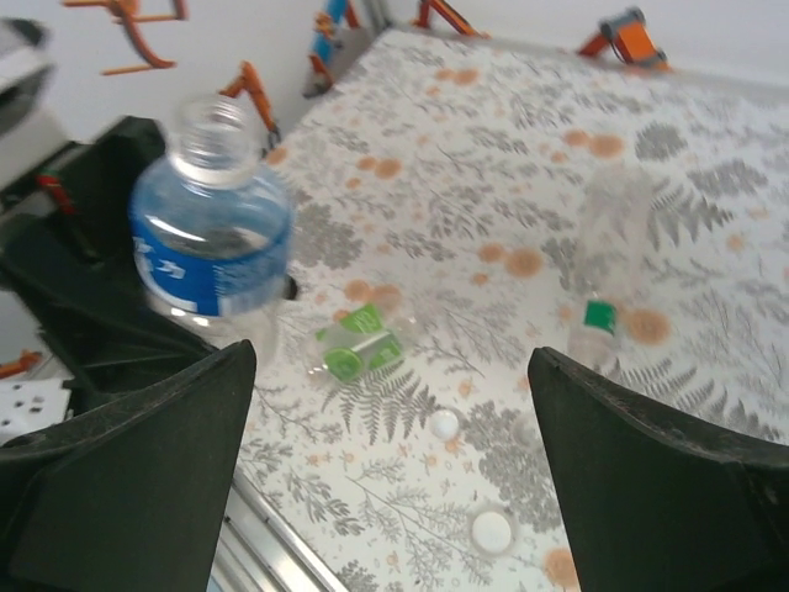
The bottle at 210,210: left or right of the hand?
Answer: Left
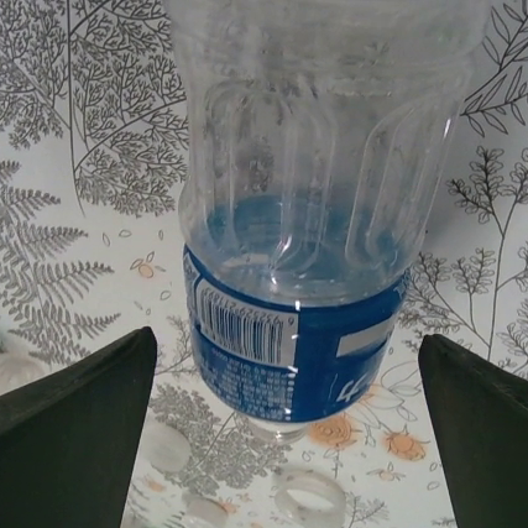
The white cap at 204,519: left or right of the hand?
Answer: Left
